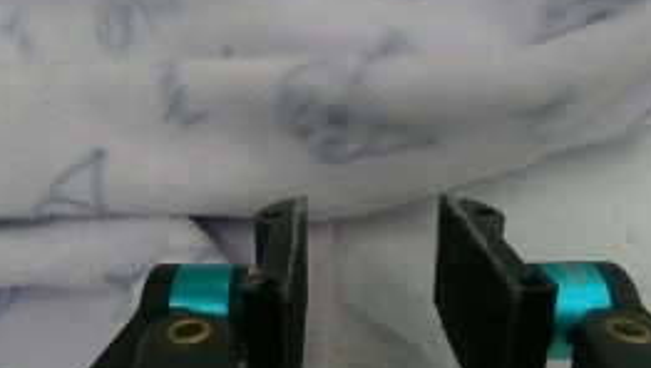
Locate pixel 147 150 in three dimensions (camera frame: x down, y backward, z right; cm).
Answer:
(-0.7, -11.1, -3.6)

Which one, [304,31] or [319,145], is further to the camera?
[304,31]

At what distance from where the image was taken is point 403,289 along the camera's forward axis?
0.120m

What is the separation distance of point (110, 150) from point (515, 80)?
8.1 cm

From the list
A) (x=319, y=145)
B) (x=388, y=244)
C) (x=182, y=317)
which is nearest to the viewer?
(x=182, y=317)

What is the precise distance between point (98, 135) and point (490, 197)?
8.7 cm

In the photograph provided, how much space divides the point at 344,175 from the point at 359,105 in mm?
15

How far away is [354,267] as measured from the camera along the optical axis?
0.124 meters

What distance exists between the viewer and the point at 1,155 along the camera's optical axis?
0.110 metres

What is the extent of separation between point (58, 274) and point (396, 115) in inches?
2.83

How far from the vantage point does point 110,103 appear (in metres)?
0.114

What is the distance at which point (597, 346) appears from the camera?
6.5 centimetres

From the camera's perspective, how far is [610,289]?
7.4 centimetres

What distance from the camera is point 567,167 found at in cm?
13.3

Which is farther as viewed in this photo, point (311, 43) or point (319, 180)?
point (311, 43)

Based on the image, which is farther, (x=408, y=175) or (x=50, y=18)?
(x=50, y=18)

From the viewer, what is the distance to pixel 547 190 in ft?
0.428

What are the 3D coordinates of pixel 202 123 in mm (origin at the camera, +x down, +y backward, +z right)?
(-12, -111, -25)

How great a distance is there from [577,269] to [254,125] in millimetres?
64

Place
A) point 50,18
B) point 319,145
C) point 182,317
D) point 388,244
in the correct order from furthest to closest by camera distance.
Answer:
point 50,18 → point 388,244 → point 319,145 → point 182,317

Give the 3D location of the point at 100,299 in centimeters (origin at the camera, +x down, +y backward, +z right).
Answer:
(2.2, -10.2, -4.3)

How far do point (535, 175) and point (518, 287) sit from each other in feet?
0.234

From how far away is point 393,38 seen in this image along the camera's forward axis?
0.129 m
